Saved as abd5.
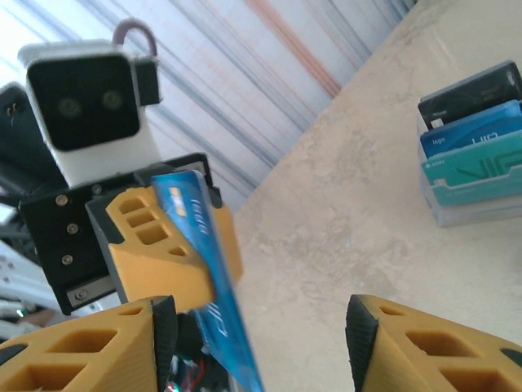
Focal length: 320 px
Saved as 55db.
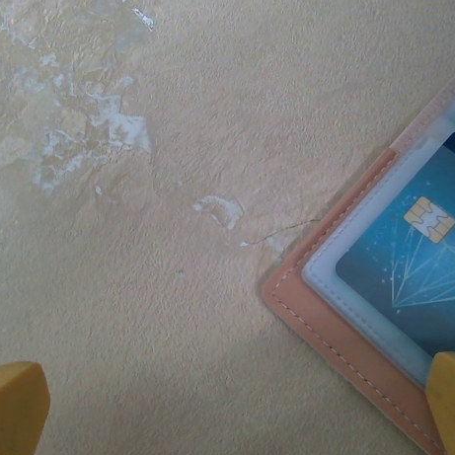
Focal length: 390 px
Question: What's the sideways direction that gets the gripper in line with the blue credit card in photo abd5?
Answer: Right.

